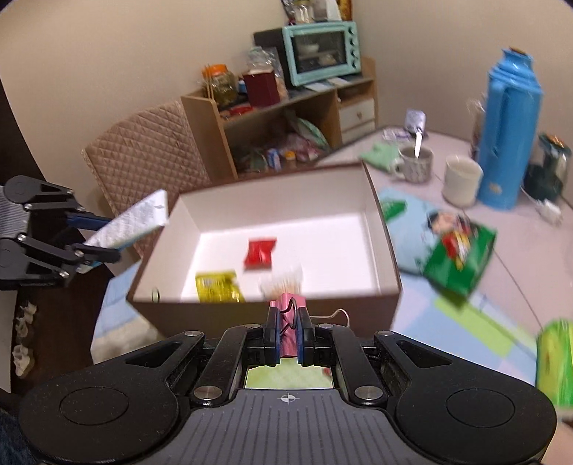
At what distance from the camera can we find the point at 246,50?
114.8 cm

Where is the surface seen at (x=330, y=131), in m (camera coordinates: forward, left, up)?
(1.313, -0.223, 0.516)

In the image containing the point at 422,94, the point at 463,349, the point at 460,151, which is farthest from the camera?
the point at 422,94

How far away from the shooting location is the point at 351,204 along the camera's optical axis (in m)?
0.484

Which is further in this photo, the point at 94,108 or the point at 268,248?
the point at 94,108

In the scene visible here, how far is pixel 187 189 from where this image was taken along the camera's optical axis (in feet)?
1.594

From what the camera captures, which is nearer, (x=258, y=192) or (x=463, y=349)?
(x=463, y=349)

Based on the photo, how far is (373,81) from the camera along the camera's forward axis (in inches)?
49.01

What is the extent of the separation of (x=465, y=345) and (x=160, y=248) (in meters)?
0.483

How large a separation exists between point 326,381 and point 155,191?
978 millimetres

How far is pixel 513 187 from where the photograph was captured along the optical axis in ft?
1.432

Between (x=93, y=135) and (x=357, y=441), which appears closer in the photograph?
(x=357, y=441)

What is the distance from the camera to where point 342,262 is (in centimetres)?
43.3

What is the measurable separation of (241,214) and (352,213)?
0.207 m

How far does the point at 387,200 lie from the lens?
51.6 cm

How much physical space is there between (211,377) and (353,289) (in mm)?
358

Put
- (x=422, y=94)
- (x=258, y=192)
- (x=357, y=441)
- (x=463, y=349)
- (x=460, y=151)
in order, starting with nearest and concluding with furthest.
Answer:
(x=357, y=441), (x=463, y=349), (x=258, y=192), (x=460, y=151), (x=422, y=94)

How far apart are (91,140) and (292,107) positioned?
1042mm

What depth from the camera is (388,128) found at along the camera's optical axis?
818mm

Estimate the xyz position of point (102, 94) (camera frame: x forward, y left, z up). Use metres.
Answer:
(0.866, 0.783, 0.607)

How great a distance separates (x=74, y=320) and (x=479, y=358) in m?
1.664

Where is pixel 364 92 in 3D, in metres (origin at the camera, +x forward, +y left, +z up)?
(1.310, -0.420, 0.768)

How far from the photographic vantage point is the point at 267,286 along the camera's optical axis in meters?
0.426
